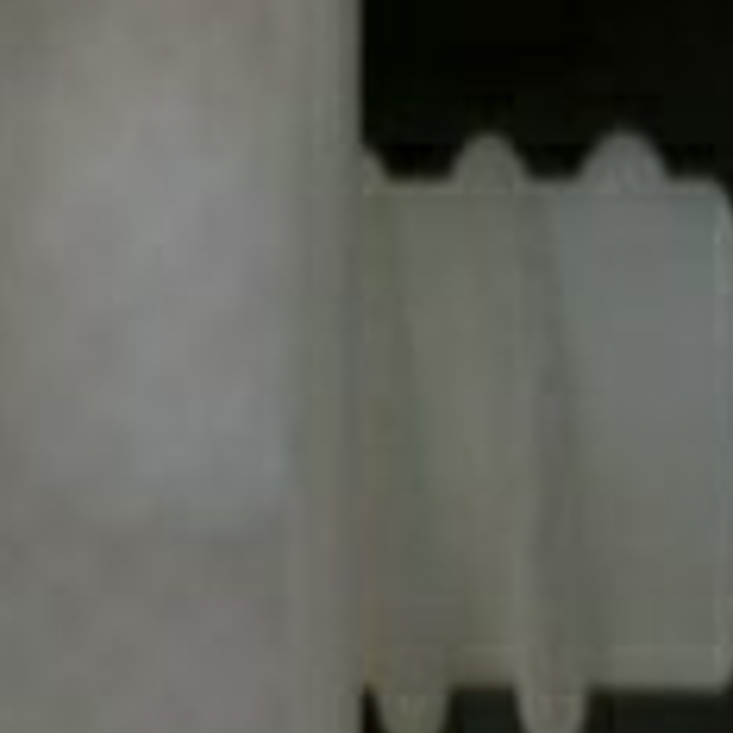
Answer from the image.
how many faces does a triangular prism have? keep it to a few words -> five faces
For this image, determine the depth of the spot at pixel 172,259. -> About 99 mm.
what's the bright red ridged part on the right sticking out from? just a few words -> it's not red, it's greyish white, and it sticks out from the pale part on the left
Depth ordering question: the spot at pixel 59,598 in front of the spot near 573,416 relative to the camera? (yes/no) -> No.
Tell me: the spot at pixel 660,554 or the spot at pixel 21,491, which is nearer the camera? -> The spot at pixel 660,554.
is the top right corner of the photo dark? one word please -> yes
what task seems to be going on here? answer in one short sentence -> no clear task can be made out, it's just a close-up of a pale part with ridges like a screw thread.
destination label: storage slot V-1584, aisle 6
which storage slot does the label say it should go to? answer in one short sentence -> it should go to storage slot V-1584.
